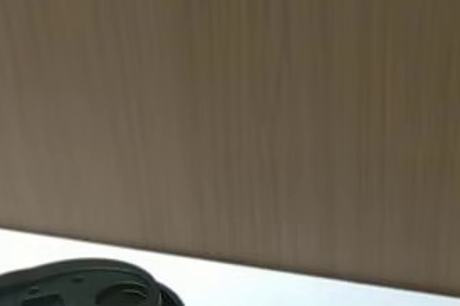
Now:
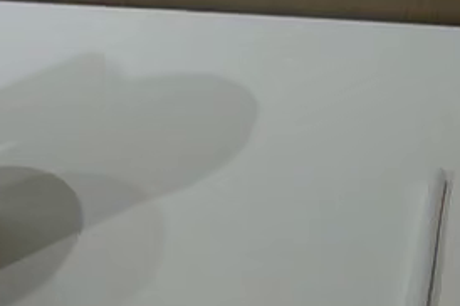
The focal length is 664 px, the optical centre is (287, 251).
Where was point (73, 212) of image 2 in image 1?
out of view
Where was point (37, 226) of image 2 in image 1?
out of view
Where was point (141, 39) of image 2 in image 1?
out of view
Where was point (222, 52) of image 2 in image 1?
out of view
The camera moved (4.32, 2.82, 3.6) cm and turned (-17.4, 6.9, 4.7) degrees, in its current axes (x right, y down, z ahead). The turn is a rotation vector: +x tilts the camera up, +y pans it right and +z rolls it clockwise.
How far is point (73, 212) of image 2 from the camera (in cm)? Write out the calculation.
Match in image 1: out of view, so can't triangulate
Depth ≈ 28.3 cm
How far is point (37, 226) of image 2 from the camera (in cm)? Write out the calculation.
Match in image 1: out of view, so can't triangulate
Depth ≈ 27.9 cm
